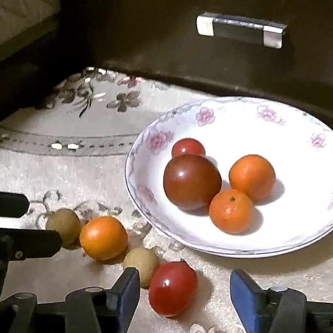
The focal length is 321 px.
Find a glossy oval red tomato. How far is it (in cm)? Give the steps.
Pixel: (172, 287)
Opposite edges: (160, 315), (184, 260)
Apparent span = sqrt((184 - 160)**2 + (315 - 260)**2) = 60 px
True span ~ 3.7 cm
Depth = focal length * true span / apparent span = 321 * 3.7 / 60 = 19.8 cm
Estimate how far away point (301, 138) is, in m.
0.281
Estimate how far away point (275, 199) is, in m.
0.249
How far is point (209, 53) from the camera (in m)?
0.334
